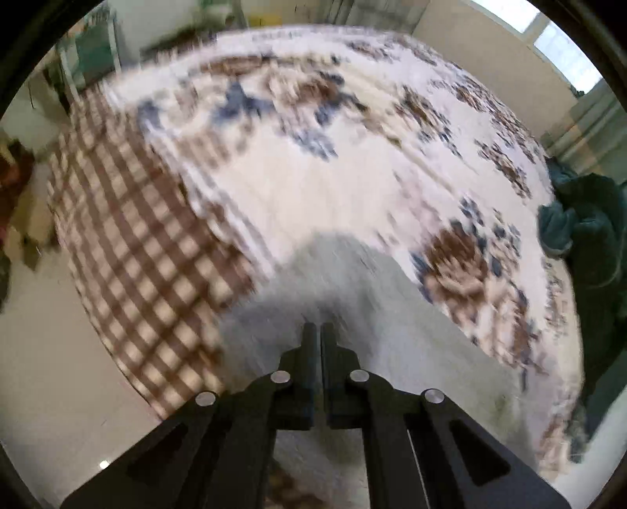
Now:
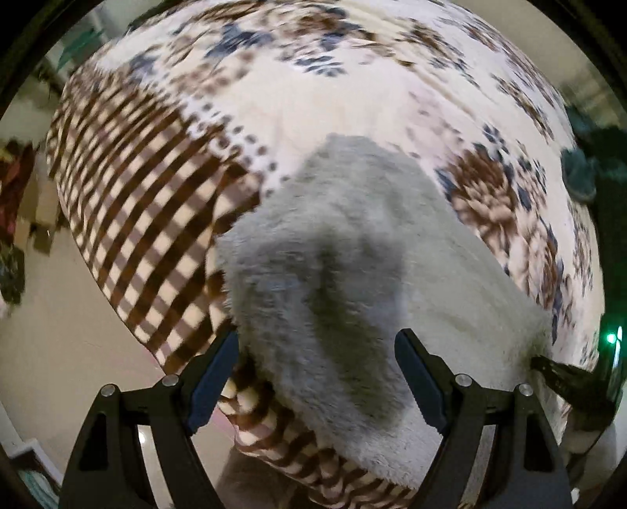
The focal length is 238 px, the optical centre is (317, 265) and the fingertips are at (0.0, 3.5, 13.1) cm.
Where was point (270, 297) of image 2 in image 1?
[259, 370]
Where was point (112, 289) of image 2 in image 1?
[113, 342]
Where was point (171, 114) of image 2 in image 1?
[176, 183]
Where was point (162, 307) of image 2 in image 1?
[163, 369]
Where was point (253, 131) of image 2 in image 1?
[250, 215]
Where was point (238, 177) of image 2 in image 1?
[235, 261]
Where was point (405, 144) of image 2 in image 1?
[385, 229]
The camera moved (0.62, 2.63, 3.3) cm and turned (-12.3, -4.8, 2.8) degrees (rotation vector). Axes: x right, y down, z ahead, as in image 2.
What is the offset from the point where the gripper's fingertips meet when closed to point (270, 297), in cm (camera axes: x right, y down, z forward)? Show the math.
In image 1: (259, 370)
Lens distortion: too large to triangulate
Estimated depth ≈ 14.7 cm
Right of the camera = (x - centre x) * depth / focal length = (270 - 317) * 14.7 / 238 = -2.9 cm
Down from the camera = (y - centre y) * depth / focal length = (297 - 265) * 14.7 / 238 = 2.0 cm
Offset = (right, down, depth) - fingertips = (-2.9, 2.0, 14.7) - (0.0, 3.5, 13.1) = (-2.9, -1.5, 1.6) cm
If I closed now, would that point be between the fingertips? no
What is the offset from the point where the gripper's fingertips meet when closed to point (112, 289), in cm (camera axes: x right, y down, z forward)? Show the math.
In image 1: (113, 342)
Lens distortion: significant, but it mostly cancels in the depth
Without the rotation = (113, 342) rotated by (12.3, 4.8, -2.8) degrees = (156, 294)
Disparity in x = 156 - 112 = 44 px
Pixels from centre = 156 - 317 = -161 px
Depth = (focal length * move right - pixels from centre * move ahead) / disparity = (238 * 0.62 - (-161) * 3.3) / 44 = (147.56 - (-531.3)) / 44 = 678.86 / 44 = 15.4 cm
Right of the camera ≈ -18.3 cm
Down from the camera ≈ 2.1 cm
Offset = (right, down, depth) - fingertips = (-18.3, 2.1, 15.4) - (0.0, 3.5, 13.1) = (-18.3, -1.4, 2.3) cm
If I closed now, would that point be between the fingertips? no
